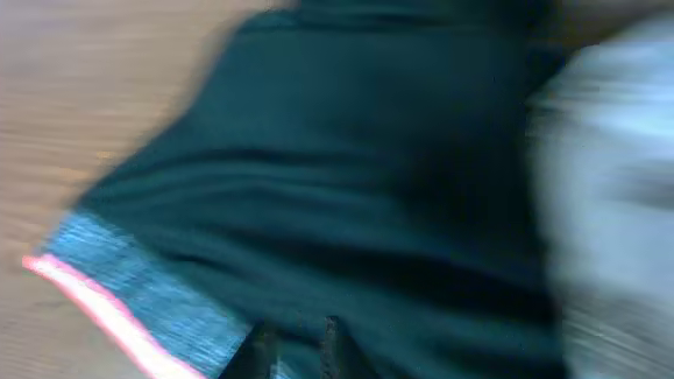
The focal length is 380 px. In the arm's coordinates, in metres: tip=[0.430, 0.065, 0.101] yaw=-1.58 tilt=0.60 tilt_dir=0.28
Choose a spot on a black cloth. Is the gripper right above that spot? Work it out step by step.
Black cloth: pixel (326, 196)
Spot straight below the gripper: (337, 302)
Gap right in the image ≈ -0.006 m
Gap up in the image ≈ 0.058 m
Image right, in the arm's axes = (cos(yaw), sin(yaw)) = (cos(-1.58), sin(-1.58)) = (-0.009, -1.000)
Image up, in the arm's axes = (-sin(yaw), cos(yaw)) = (1.000, -0.009)
Move = gap right · image right + gap up · image up = -0.006 · (-0.009, -1.000) + 0.058 · (1.000, -0.009) = (0.058, 0.005) m
Target = tip + move = (0.430, 0.065) + (0.058, 0.005) = (0.488, 0.070) m
Distance to move = √(0.058² + 0.005²) = 0.058 m
Lined up (within 0.02 m)? 0.058 ≥ 0.02, so no
